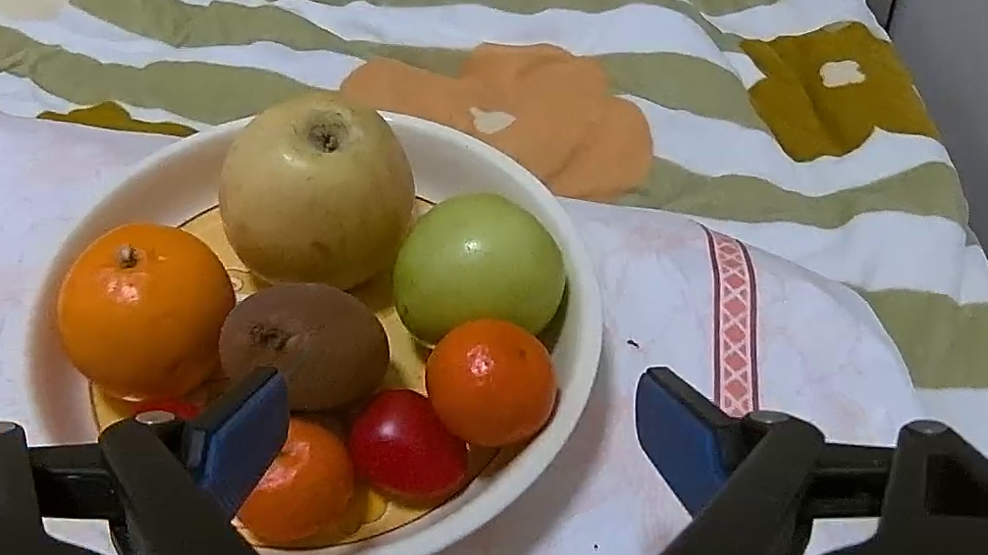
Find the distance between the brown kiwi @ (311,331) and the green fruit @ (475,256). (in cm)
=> 5.9 cm
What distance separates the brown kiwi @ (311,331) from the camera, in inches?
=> 7.4 in
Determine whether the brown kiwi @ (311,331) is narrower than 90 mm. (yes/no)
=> Yes
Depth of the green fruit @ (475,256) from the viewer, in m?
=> 0.223 m
